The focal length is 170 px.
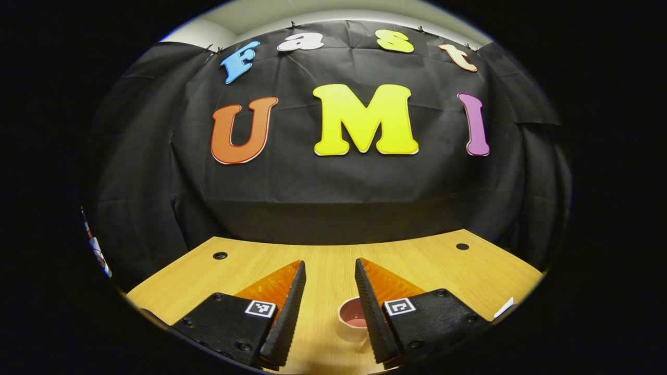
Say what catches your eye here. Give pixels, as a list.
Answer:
- cup (353,319)

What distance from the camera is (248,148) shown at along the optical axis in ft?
1.680

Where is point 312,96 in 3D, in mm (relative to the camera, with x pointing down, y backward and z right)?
(-375, -485, -66)

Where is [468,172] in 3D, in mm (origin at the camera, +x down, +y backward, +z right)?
(-82, -464, 510)

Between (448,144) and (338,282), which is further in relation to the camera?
(448,144)

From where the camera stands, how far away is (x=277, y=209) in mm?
519

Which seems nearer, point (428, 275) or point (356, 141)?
point (428, 275)

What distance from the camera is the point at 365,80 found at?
0.459 meters

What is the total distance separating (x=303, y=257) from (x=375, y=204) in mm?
291

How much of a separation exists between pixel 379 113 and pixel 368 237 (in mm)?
474

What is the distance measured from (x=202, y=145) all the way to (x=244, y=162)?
25.2cm

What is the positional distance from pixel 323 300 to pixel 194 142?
773 millimetres

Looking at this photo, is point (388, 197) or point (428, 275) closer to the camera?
point (428, 275)

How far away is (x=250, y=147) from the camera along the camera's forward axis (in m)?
0.512

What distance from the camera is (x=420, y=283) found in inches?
11.79

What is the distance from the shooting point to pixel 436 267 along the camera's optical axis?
346 millimetres

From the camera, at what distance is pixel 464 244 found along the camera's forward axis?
1.397ft

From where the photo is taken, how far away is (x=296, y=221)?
528 mm
